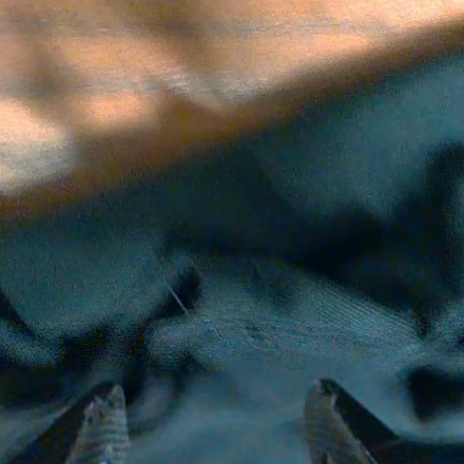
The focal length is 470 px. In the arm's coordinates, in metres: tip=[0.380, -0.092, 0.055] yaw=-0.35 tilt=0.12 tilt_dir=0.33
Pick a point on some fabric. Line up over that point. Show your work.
Fabric: pixel (408, 248)
Going straight down, the gripper lands at: (201, 320)
Gap right in the picture ≈ 0.057 m
Gap up in the picture ≈ 0.018 m
Picture right, in the arm's axes = (cos(yaw), sin(yaw)) = (cos(-0.35), sin(-0.35)) = (0.939, -0.343)
Picture up, in the arm's axes = (-sin(yaw), cos(yaw)) = (0.343, 0.939)
Move = gap right × picture right + gap up × picture up = 0.057 × (0.939, -0.343) + 0.018 × (0.343, 0.939) = (0.060, -0.003) m
New position = tip + move = (0.380, -0.092) + (0.060, -0.003) = (0.440, -0.095) m
Distance to move = √(0.060² + (-0.003)²) = 0.060 m
Lined up before moving (within 0.02 m)? 0.060 ≥ 0.02, so no
